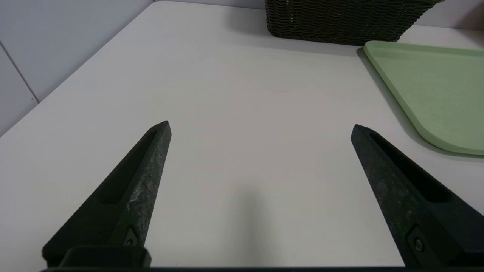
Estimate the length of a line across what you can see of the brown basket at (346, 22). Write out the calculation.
Real size ≈ 24.0 cm
Opposite edges: (267, 22), (413, 22)
Size in the image = 413 - 267 = 146 px
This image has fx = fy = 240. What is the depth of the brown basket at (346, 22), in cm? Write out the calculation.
Distance from the camera = focal length · real size / size in the image = 240 · 24.0 / 146 = 39.5 cm
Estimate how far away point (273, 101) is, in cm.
30.0
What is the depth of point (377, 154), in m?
0.10
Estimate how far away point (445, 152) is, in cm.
25.4
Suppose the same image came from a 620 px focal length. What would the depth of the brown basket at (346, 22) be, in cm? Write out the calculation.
Distance from the camera = focal length · real size / size in the image = 620 · 24.0 / 146 = 101.9 cm
